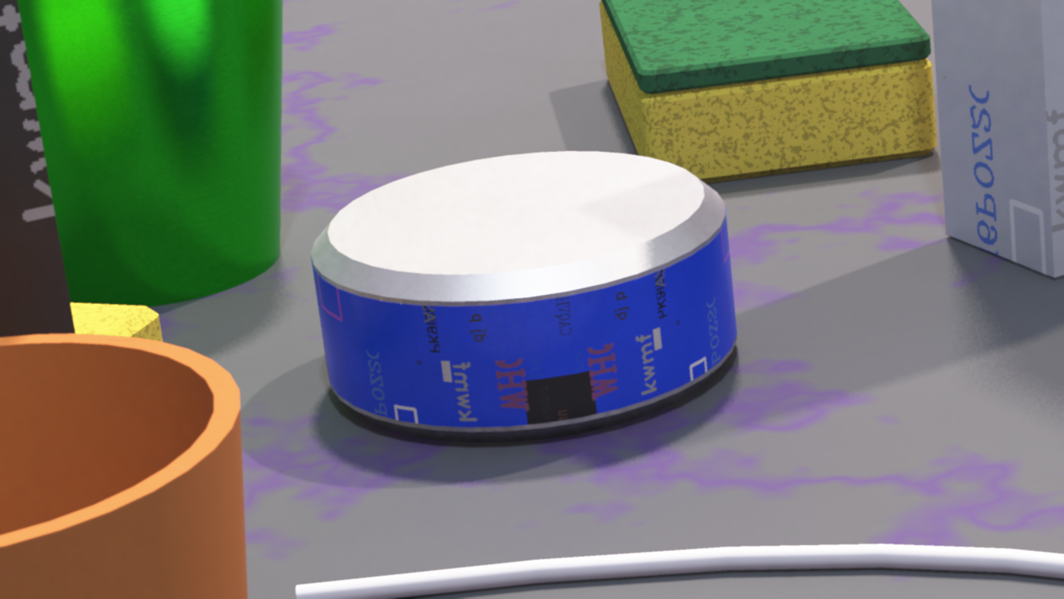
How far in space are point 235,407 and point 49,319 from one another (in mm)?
57

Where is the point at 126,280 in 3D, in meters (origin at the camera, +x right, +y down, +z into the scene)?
(-0.093, -0.004, 0.642)

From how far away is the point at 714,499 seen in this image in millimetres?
509

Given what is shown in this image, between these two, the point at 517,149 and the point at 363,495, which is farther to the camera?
the point at 517,149

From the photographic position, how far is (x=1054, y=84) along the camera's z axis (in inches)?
22.94

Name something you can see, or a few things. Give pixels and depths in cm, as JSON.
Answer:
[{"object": "can", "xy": [525, 296], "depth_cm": 53.1}]

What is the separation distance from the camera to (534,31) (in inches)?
33.34

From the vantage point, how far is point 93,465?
349mm

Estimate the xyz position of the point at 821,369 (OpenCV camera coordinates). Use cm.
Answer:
(5.8, 1.4, 56.3)

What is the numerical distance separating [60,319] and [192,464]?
0.069 metres

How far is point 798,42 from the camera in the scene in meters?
0.684

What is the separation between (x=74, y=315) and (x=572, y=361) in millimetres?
101

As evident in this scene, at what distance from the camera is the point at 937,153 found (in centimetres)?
68.9

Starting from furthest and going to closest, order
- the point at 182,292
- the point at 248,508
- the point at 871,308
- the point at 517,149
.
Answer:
1. the point at 517,149
2. the point at 182,292
3. the point at 871,308
4. the point at 248,508

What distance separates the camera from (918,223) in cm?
64.1

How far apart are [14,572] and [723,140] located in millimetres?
409

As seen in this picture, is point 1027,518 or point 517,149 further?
point 517,149

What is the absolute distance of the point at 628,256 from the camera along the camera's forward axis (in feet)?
1.764
